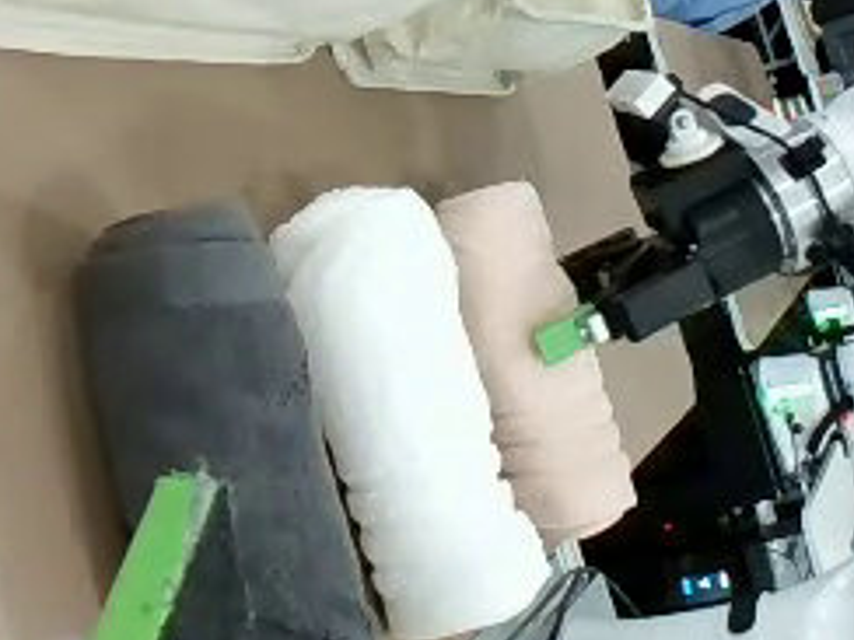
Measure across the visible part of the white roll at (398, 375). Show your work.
Real span ~ 20.7 cm
Endpoints: (341, 190), (476, 628)
Apparent span = sqrt((476 - 341)**2 + (628 - 190)**2) = 458 px
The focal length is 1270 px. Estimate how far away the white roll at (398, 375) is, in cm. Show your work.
Depth = focal length * real span / apparent span = 1270 * 20.7 / 458 = 57.4 cm
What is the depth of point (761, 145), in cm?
76.4
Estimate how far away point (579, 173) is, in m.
1.092
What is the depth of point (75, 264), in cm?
44.9
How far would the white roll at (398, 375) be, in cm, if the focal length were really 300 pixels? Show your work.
Depth = focal length * real span / apparent span = 300 * 20.7 / 458 = 13.6 cm
